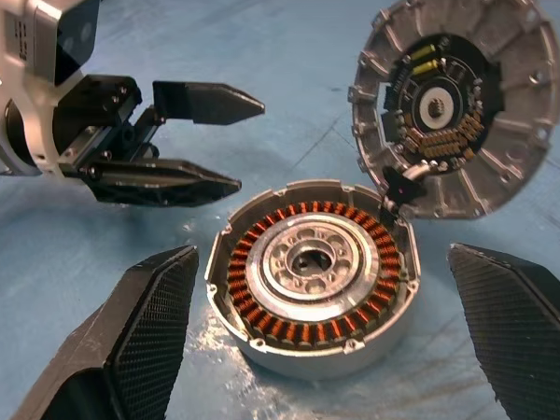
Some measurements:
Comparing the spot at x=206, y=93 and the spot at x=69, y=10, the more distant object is the spot at x=206, y=93.
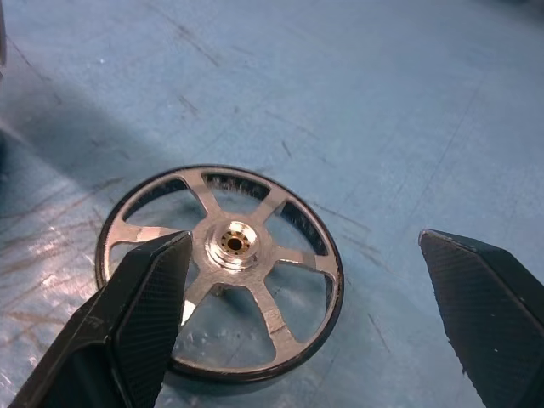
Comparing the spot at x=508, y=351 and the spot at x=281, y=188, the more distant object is the spot at x=281, y=188.
